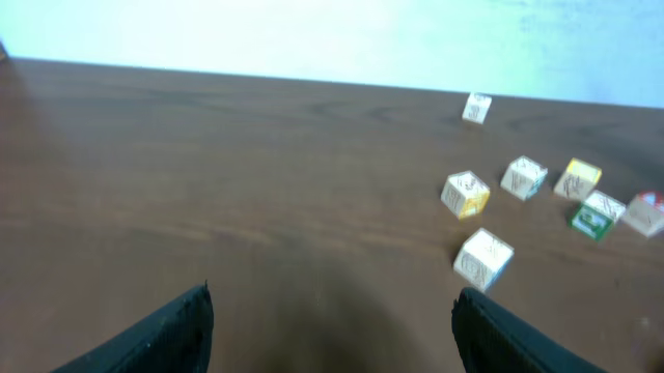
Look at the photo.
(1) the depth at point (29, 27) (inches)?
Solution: 21 in, roughly.
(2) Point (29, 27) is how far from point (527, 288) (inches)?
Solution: Just about 30 in.
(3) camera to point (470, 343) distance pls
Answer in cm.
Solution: About 9 cm.
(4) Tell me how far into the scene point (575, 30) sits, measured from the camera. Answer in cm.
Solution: Around 49 cm.
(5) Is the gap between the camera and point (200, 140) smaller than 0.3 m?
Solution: No
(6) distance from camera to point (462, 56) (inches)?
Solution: Roughly 21 in from the viewpoint.
